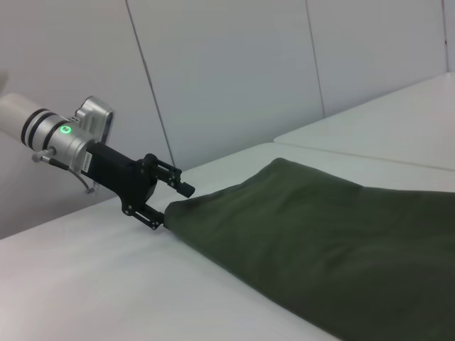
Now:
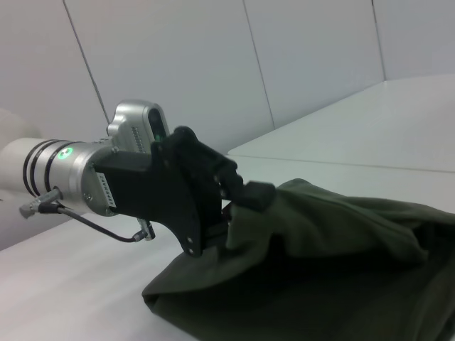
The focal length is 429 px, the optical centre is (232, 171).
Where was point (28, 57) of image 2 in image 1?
[81, 33]
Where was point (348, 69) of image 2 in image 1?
[408, 58]
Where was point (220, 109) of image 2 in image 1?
[269, 94]
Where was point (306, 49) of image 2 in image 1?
[365, 34]
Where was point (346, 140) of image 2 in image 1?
[402, 135]
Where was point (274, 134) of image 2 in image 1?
[324, 124]
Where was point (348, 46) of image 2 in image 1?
[410, 33]
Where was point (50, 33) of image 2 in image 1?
[104, 9]
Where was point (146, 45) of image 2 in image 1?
[198, 25]
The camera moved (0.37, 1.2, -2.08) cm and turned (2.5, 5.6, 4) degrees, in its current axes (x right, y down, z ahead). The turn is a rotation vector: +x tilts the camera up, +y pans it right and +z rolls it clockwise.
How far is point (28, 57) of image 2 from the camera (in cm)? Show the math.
Match in image 1: (81, 33)
Lens distortion: small
Corrected for the turn = (81, 33) rotated by (-2.5, -5.6, -4) degrees = (25, 61)
Parallax in y = 61 − 57 = 4 px, too small to triangulate
Estimated depth ≈ 81.1 cm
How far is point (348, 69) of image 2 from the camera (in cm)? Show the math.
Match in image 1: (408, 58)
Lens distortion: small
Corrected for the turn = (408, 58) rotated by (-2.5, -5.6, -4) degrees = (352, 71)
Parallax in x = 352 − 348 = 4 px, too small to triangulate
Estimated depth ≈ 122.6 cm
